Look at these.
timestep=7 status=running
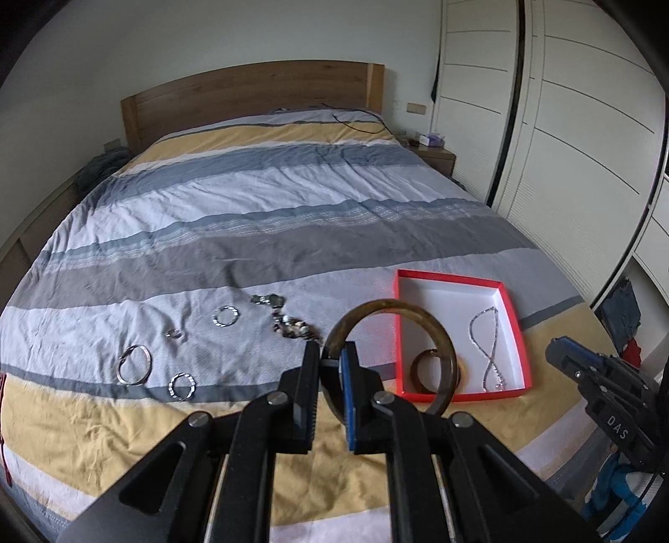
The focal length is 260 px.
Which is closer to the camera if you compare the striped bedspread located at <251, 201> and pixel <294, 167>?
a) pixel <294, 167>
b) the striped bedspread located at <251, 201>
b
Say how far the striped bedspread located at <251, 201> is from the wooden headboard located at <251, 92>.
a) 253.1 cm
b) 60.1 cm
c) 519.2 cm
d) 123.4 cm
d
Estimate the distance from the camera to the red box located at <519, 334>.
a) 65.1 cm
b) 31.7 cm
b
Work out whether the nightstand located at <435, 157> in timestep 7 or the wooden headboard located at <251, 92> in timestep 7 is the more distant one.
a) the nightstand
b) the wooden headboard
a
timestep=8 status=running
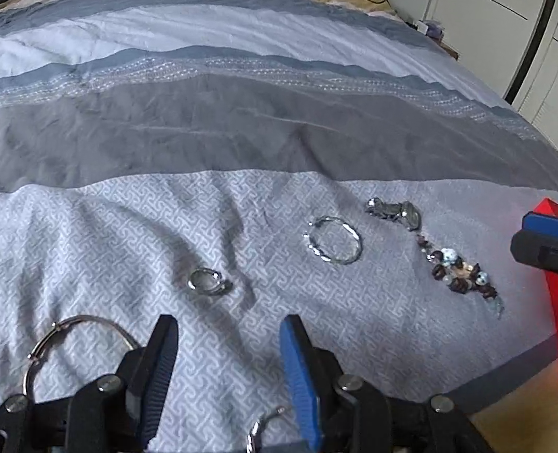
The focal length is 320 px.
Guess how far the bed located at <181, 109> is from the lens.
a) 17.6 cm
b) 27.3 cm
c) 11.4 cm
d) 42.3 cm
b
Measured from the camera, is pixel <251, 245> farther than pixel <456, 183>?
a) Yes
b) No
b
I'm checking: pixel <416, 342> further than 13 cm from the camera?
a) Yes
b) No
a
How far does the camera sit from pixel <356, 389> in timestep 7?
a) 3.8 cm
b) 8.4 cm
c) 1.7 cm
b
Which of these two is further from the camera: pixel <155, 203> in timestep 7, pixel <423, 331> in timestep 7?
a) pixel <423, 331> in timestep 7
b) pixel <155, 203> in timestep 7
b
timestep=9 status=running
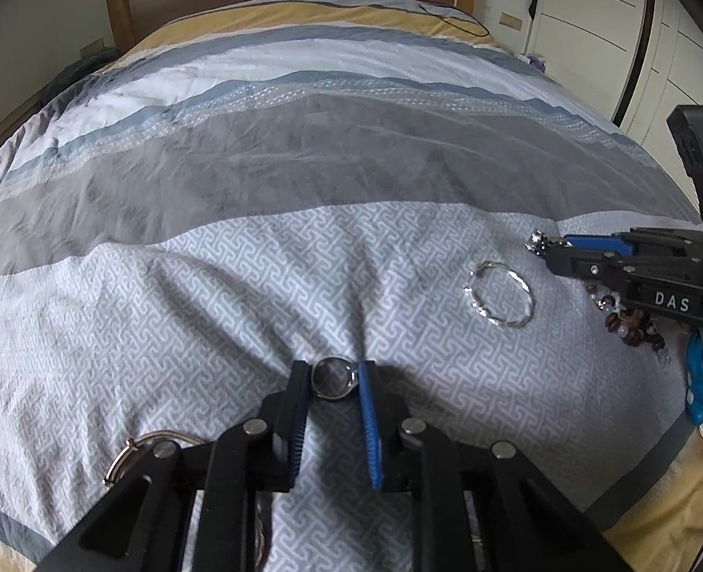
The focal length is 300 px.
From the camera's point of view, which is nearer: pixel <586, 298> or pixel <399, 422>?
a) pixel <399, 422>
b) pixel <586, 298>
a
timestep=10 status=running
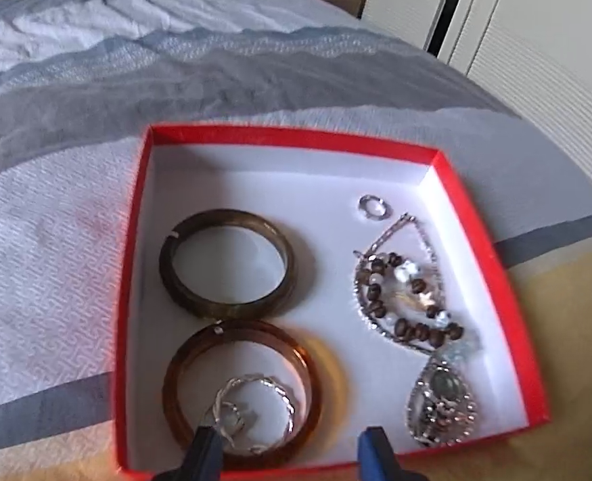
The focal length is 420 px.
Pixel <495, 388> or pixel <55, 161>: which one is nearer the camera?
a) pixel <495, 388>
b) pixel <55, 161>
a
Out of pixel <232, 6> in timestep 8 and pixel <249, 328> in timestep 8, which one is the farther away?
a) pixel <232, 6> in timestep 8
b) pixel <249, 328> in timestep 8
a
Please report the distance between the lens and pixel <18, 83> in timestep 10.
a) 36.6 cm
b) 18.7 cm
a
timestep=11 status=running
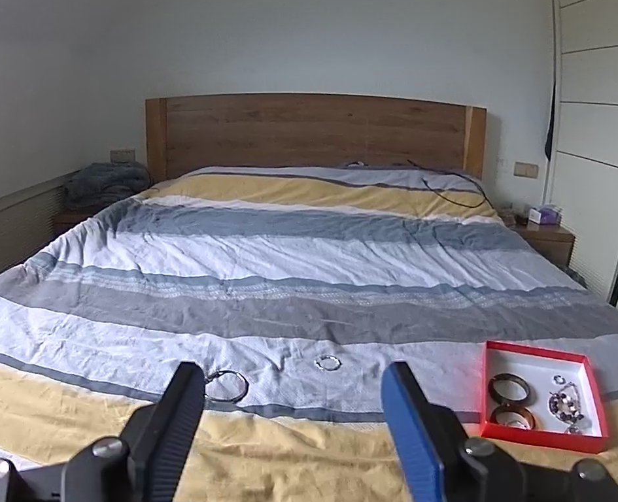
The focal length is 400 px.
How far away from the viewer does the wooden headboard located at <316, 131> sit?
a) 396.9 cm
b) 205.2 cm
b
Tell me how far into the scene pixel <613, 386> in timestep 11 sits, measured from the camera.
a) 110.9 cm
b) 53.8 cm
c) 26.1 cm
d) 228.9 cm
b
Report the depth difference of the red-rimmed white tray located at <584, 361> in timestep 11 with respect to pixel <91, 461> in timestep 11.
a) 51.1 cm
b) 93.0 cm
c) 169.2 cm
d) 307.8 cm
a
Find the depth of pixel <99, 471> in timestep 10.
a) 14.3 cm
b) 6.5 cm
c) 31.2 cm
a
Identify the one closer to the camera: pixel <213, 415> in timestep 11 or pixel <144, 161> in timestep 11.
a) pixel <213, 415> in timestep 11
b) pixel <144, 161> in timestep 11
a
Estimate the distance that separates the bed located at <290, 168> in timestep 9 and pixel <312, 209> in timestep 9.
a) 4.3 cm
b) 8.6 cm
a
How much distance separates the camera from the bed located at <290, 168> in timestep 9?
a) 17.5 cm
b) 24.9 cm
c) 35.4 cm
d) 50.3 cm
a
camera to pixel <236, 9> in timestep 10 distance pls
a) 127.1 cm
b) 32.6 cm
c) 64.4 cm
c
